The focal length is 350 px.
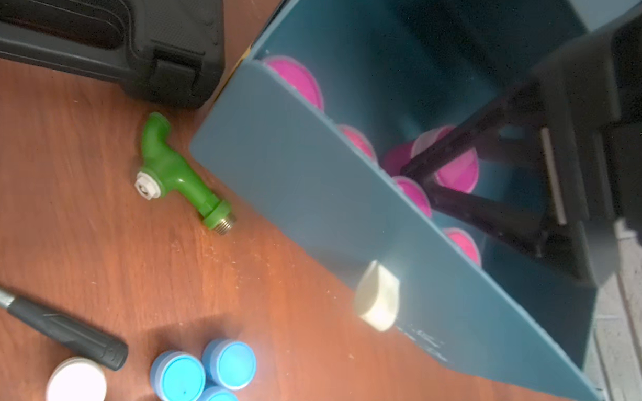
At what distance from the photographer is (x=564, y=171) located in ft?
0.527

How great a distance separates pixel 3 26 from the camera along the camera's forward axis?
19.5 centimetres

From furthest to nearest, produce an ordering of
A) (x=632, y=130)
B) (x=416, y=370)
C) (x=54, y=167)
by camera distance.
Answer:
1. (x=416, y=370)
2. (x=54, y=167)
3. (x=632, y=130)

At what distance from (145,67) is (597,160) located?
0.811 feet

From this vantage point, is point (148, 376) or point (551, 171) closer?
point (551, 171)

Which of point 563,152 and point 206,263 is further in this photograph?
point 206,263

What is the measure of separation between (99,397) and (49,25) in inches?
9.37

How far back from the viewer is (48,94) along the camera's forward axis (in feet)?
0.774

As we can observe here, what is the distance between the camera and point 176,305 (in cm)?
25.9

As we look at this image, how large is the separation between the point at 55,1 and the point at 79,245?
0.509 ft

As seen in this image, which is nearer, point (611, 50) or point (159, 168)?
point (611, 50)

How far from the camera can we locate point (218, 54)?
0.260m

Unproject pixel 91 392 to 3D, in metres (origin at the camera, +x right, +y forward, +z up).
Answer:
(-0.141, 0.184, -0.111)

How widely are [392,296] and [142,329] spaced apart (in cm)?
19.5

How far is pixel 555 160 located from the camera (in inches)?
6.43

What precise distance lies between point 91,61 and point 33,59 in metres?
0.038

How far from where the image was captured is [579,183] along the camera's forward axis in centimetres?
15.9

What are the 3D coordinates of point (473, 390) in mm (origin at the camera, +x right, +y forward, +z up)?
(179, 459, -219)

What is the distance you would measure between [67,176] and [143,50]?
0.103 metres

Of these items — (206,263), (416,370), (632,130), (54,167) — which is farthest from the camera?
(416,370)

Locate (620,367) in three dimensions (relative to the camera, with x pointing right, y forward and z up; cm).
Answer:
(44.5, 62.9, -24.4)

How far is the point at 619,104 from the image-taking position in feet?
0.485

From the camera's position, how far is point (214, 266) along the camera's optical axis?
0.939 feet
